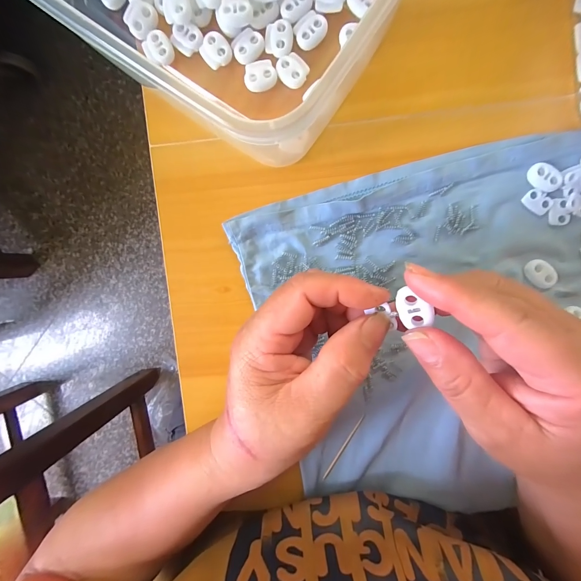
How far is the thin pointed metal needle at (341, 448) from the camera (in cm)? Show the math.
Edges: (364, 414), (323, 479)
Physical size ≈ 6.1 cm
Size in the image = √((364 − 323)² + (479 − 414)²) = 77 px
Focal length ≈ 290 px
Depth = focal length × physical size / size in the image = 290 × 6.1 / 77 = 23.0 cm
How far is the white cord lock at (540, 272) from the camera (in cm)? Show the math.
Edges: (523, 273), (557, 274)
Physical size ≈ 2.4 cm
Size in the image = √((557 − 523)² + (274 − 273)²) = 34 px
Depth = focal length × physical size / size in the image = 290 × 2.4 / 34 = 20.5 cm
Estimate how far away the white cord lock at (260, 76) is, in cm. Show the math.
Edges: (243, 78), (277, 78)
Physical size ≈ 2.3 cm
Size in the image = 277 − 243 = 34 px
Depth = focal length × physical size / size in the image = 290 × 2.3 / 34 = 19.6 cm
